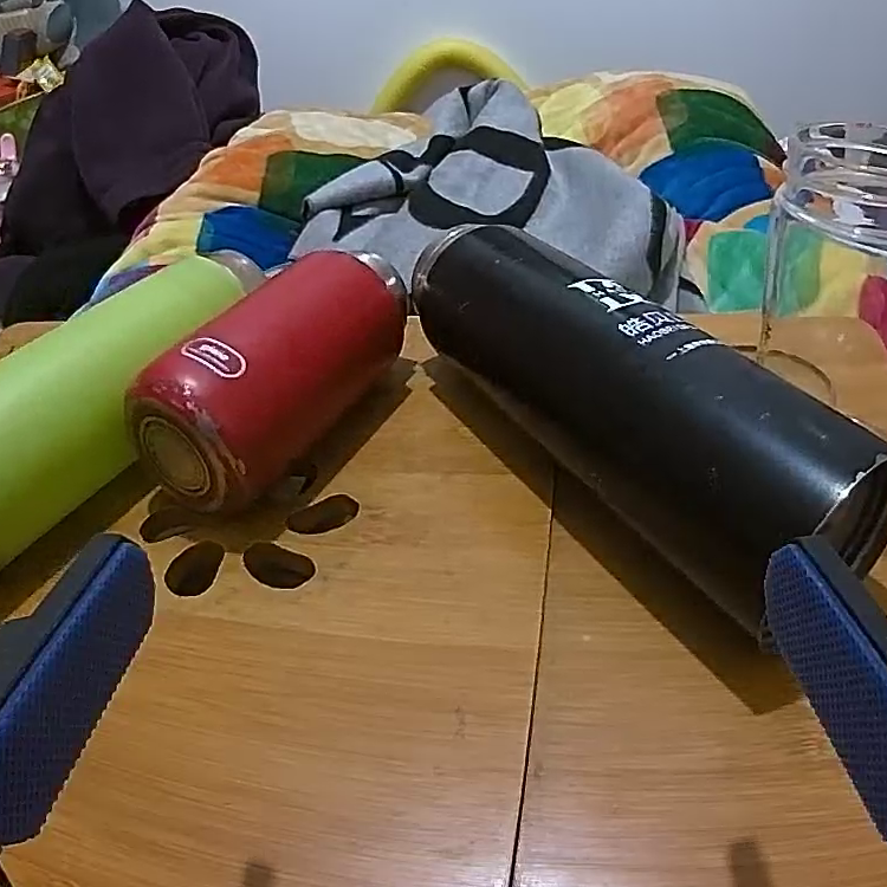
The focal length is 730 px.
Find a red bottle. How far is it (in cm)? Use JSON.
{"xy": [222, 412], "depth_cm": 23.4}
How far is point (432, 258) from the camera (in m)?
0.30
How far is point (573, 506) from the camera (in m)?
0.24
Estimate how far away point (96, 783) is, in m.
0.15
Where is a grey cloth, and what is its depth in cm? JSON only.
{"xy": [485, 166], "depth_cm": 60.7}
